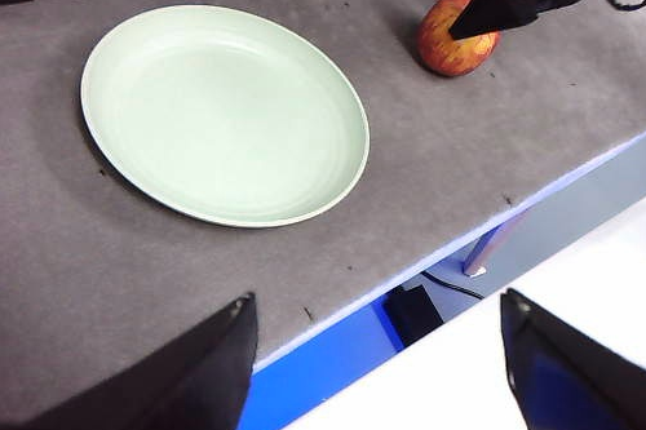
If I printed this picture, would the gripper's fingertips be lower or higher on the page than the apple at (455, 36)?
In the picture, the gripper's fingertips appear lower than the apple at (455, 36).
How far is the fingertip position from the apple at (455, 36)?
Measured from the fingertips, the apple at (455, 36) is 43.6 cm away.
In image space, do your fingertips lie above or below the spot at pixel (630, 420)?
The fingertips appear above the spot at pixel (630, 420) in the image.
